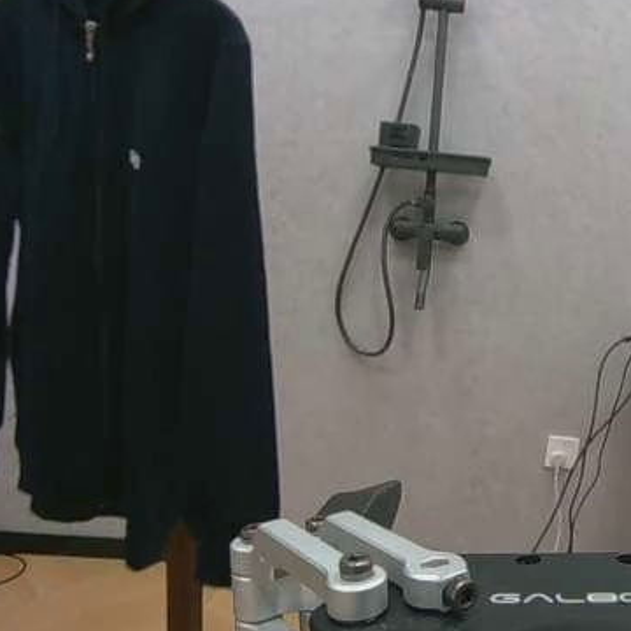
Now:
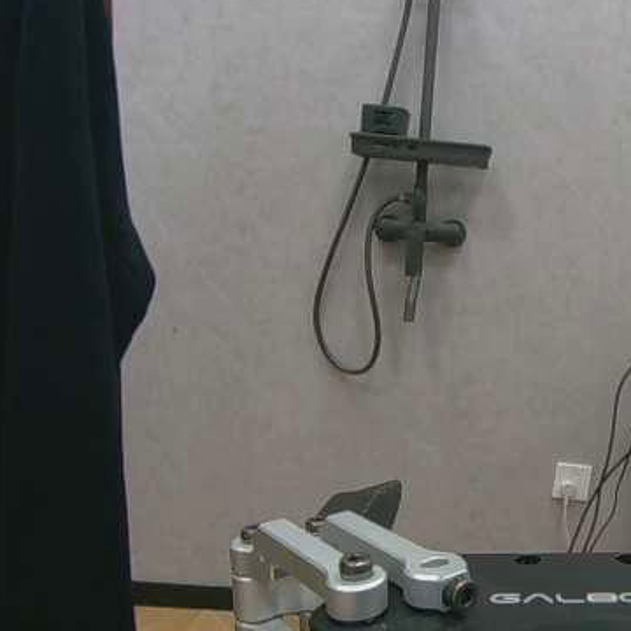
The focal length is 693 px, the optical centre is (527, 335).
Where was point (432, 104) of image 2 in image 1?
[439, 121]
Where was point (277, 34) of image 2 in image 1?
[306, 60]
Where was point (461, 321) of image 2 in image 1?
[465, 310]
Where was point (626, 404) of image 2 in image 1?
[609, 383]
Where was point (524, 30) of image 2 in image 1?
[520, 57]
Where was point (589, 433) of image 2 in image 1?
[575, 408]
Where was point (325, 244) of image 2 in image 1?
[346, 242]
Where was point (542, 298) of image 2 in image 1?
[535, 290]
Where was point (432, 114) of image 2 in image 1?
[439, 130]
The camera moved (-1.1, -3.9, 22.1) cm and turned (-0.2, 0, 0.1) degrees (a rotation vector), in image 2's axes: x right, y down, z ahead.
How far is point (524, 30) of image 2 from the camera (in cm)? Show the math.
Same point in image 1: (520, 57)
Lens distortion: small
Without the rotation = (520, 57) rotated by (0.2, 0, -0.1) degrees = (520, 54)
Parallax in y = 54 - 30 = 24 px
Pixels from centre = 54 - 335 = -281 px
Depth = (focal length * move down - pixels from centre * move ahead) / parallax = (693 * (-3.9) - (-281) * 22.1) / 24 = (-2702.7 - (-6210.1)) / 24 = 3507.4 / 24 = 146.1 cm
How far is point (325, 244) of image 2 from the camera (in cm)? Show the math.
Same point in image 1: (346, 242)
Lens distortion: small
Without the rotation = (346, 242) rotated by (0.2, 0, -0.1) degrees = (346, 240)
Parallax in x = 346 - 325 = 21 px
Pixels from centre = 346 - 527 = -181 px
Depth = (focal length * move right - pixels from centre * move ahead) / parallax = (693 * (-1.1) - (-181) * 22.1) / 21 = (-762.3 - (-4000.1)) / 21 = 3237.8 / 21 = 154.2 cm
